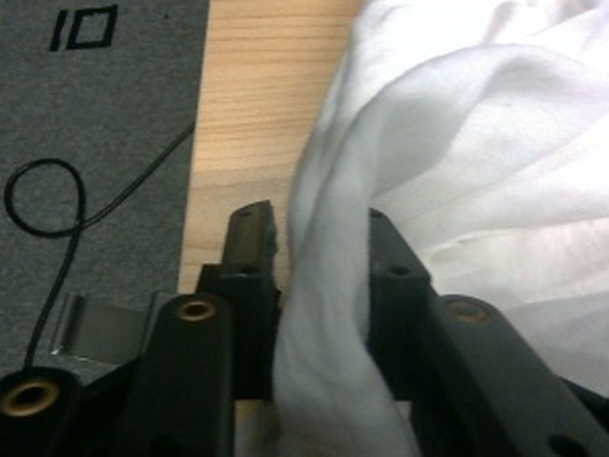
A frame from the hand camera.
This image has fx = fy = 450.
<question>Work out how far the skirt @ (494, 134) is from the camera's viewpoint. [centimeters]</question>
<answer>about 12.2 centimeters</answer>
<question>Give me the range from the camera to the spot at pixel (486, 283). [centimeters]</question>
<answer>about 11.4 centimeters</answer>
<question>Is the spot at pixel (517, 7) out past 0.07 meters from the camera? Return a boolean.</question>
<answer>true</answer>
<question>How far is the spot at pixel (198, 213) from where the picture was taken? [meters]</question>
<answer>about 0.135 meters</answer>
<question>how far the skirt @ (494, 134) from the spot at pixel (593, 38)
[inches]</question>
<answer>about 2.3 inches</answer>
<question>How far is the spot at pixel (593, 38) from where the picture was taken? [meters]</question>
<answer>about 0.148 meters</answer>
